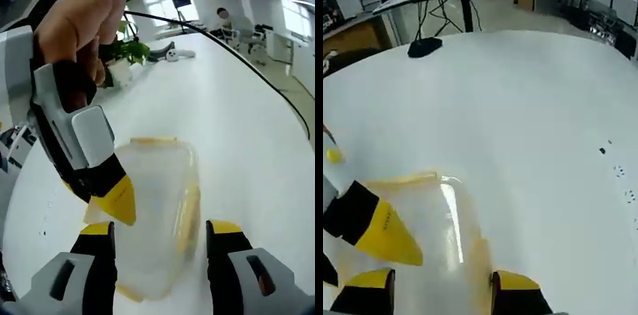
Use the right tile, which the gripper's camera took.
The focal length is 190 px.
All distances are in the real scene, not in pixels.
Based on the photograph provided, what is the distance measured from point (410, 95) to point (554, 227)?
31.3cm

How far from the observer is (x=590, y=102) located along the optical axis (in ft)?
1.078

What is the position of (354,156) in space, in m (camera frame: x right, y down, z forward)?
(-0.194, -0.006, 0.249)

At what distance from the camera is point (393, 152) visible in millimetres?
250

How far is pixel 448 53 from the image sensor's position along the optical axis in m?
0.420

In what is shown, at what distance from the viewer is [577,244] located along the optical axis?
187 mm

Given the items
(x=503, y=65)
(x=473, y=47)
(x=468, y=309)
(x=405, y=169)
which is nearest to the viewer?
(x=468, y=309)

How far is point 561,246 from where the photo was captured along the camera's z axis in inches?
7.31

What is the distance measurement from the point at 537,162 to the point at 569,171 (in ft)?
0.160

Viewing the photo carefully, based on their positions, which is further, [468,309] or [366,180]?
[366,180]

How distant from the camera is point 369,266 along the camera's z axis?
6.42 inches

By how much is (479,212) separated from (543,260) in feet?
0.302

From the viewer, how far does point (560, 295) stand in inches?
6.09

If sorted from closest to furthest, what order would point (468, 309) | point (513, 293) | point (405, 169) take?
1. point (513, 293)
2. point (468, 309)
3. point (405, 169)

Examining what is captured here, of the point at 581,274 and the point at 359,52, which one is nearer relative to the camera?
the point at 581,274

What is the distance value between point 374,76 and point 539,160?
0.414m

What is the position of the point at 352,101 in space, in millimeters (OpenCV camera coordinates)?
(-268, -132, 332)

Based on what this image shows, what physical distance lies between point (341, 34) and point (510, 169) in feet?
6.261

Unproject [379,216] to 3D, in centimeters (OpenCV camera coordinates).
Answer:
(-4.9, 2.9, 8.1)

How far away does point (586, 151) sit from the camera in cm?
26.0

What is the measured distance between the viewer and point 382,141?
0.264 metres

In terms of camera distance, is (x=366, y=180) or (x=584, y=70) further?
(x=584, y=70)

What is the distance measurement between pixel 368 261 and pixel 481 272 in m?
0.130
